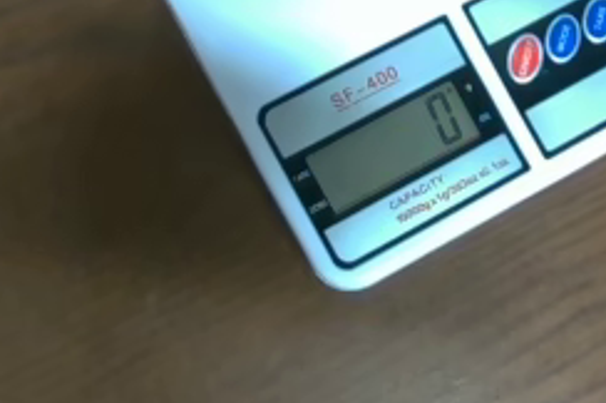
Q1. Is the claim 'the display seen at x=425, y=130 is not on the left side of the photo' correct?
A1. yes

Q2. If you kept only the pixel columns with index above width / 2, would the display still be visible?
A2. yes

